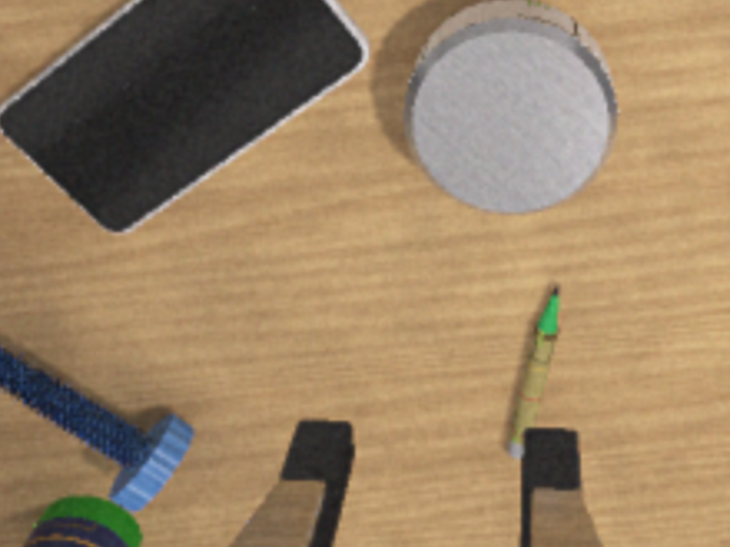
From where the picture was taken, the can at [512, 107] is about 33 centimeters away.
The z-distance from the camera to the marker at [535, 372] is 43 centimeters.
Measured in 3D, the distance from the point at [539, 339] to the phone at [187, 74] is 20 centimeters.
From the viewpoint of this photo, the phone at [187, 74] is 38 centimeters away.
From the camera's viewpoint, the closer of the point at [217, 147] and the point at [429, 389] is the point at [217, 147].
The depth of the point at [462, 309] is 43 centimeters.
